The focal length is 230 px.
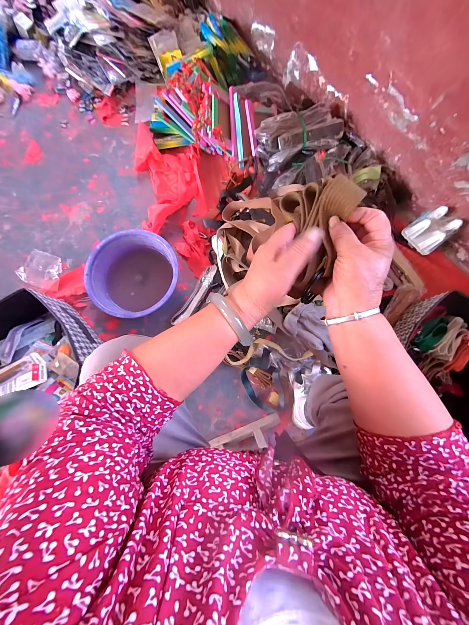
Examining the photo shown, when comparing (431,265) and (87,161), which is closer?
(431,265)

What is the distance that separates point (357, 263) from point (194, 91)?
38.28 inches

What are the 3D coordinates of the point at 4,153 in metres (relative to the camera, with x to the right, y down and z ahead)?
(-0.932, -0.646, 0.937)

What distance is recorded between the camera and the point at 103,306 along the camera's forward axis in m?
0.72

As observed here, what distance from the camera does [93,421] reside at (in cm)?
21.9

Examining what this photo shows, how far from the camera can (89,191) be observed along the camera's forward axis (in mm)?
919

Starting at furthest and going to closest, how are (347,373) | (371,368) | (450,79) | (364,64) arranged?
(364,64) > (450,79) > (347,373) > (371,368)

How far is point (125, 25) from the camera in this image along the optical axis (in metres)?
0.91

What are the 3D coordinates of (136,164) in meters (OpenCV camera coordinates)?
(-0.388, -0.585, 0.912)

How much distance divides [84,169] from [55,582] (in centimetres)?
119.7

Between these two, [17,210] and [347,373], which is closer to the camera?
[347,373]

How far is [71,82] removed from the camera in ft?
3.38

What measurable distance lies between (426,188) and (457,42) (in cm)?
35.8

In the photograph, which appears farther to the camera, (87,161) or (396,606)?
(87,161)

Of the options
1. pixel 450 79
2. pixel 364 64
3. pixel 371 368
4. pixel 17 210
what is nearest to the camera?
pixel 371 368

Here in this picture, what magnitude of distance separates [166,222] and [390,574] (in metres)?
0.99

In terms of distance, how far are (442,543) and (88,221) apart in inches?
45.57

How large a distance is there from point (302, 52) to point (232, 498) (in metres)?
1.36

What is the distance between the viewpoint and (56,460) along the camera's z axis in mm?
186

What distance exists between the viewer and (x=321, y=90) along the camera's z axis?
90.3 cm

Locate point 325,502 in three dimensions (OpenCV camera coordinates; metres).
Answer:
(0.092, 0.192, 0.233)

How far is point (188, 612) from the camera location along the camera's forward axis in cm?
14.5

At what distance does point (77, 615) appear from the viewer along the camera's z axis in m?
0.12
